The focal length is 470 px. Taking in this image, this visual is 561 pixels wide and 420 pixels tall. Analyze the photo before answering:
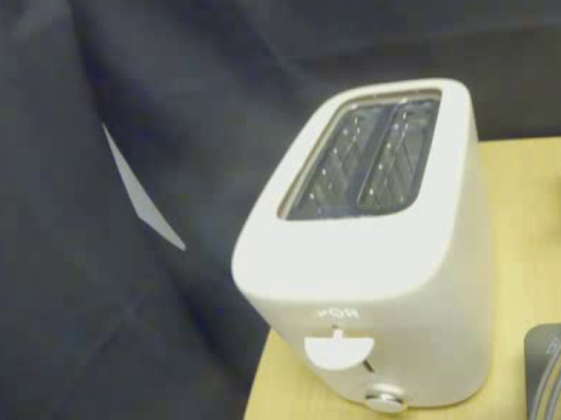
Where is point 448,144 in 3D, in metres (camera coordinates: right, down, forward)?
(0.097, -0.045, 0.255)

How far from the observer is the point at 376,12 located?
1.551 feet

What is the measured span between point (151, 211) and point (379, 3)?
50.0cm

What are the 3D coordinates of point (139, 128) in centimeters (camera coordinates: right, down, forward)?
(-23.7, -13.6, 70.1)

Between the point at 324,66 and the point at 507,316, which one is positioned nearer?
the point at 507,316

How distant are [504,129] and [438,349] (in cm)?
38.9

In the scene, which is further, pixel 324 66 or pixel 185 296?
pixel 185 296

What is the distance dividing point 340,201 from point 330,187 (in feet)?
0.06

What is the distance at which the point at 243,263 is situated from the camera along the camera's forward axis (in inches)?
9.84

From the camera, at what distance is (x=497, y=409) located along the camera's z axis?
27.0 centimetres

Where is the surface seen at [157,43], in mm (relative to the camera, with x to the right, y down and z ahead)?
(-202, -248, 604)

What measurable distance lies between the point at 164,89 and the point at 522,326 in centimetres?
57.7

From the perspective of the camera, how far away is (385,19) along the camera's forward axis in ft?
1.56

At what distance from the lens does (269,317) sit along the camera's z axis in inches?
9.82

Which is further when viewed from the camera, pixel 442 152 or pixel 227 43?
pixel 227 43

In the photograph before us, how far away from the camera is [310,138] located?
325mm

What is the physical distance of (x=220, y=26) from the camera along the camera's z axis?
0.56 m

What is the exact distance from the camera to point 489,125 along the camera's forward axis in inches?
20.14

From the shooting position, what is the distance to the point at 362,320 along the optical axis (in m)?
0.22

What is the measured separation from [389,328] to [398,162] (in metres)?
0.11

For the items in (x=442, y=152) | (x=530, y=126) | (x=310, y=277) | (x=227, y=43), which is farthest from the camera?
(x=227, y=43)

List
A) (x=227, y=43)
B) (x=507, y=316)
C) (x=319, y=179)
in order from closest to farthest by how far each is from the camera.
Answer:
(x=319, y=179) → (x=507, y=316) → (x=227, y=43)

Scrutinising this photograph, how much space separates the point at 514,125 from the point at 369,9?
0.794 feet
